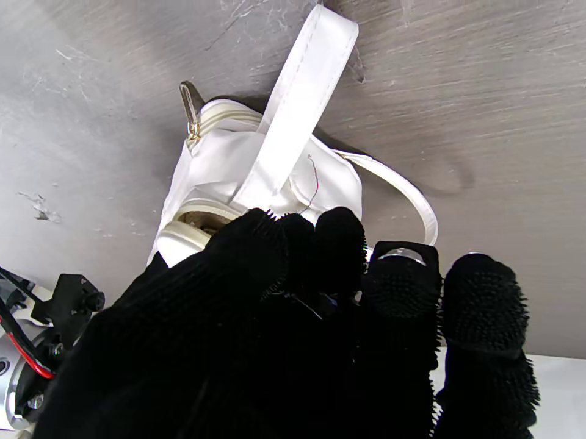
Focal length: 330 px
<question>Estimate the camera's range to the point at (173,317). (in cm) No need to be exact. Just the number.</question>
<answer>7</answer>
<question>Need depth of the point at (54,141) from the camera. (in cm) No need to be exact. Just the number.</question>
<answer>33</answer>
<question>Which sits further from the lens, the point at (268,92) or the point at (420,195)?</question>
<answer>point at (420,195)</answer>
